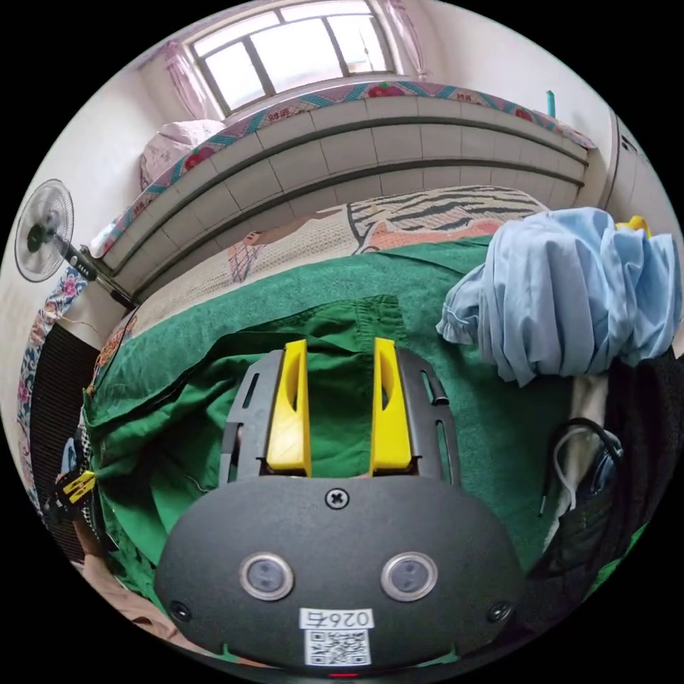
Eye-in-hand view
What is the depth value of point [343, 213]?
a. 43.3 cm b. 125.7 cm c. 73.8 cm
a
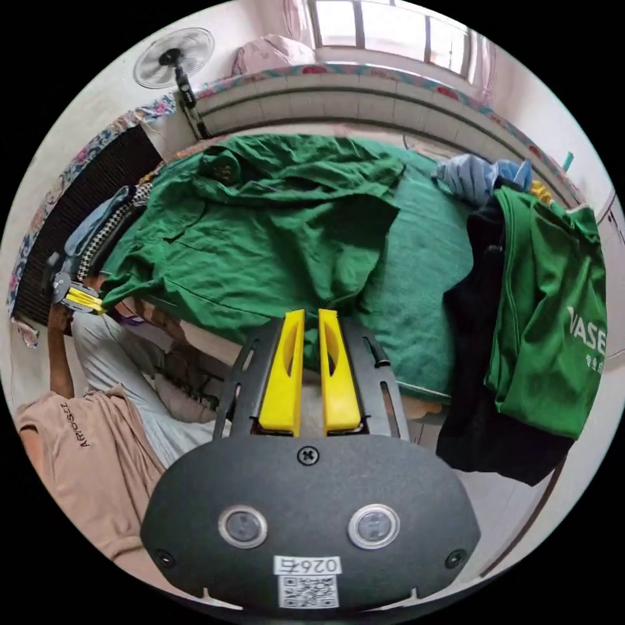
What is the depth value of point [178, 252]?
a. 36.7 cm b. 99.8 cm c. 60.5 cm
a
